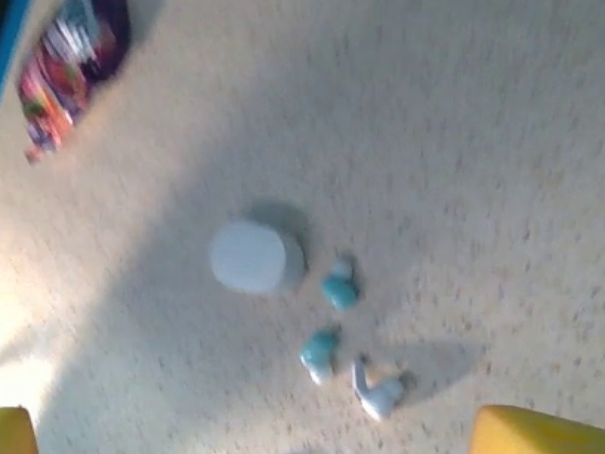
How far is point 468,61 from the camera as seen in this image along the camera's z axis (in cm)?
30.7

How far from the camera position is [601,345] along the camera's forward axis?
0.833 feet

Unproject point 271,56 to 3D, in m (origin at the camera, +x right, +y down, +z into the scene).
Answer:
(-0.021, -0.114, 0.386)

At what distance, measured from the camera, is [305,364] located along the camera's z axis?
31.9 cm

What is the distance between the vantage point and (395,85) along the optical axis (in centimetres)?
32.8

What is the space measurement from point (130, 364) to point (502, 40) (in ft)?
1.054

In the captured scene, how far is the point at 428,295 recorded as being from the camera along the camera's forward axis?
11.79 inches

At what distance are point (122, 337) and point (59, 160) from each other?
0.193 metres

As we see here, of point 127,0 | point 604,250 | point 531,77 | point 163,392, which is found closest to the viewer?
point 604,250

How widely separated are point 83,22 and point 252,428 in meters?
0.345

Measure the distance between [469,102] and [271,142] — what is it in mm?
127

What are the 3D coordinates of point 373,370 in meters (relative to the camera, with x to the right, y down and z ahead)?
(0.036, 0.075, 0.309)

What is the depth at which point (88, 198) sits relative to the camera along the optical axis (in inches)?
19.00

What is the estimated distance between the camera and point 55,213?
0.508 m

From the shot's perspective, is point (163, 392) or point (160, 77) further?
point (160, 77)

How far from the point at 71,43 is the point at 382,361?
35.9cm

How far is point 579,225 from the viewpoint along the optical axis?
266 millimetres

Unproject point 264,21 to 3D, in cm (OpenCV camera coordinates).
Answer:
(-2.7, -14.1, 39.5)

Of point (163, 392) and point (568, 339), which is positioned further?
point (163, 392)

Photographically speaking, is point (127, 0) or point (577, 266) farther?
point (127, 0)

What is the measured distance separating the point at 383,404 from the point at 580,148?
14.9 cm

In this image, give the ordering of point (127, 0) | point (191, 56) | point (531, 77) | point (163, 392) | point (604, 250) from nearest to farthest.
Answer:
point (604, 250) < point (531, 77) < point (163, 392) < point (191, 56) < point (127, 0)

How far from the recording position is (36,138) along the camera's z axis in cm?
50.2
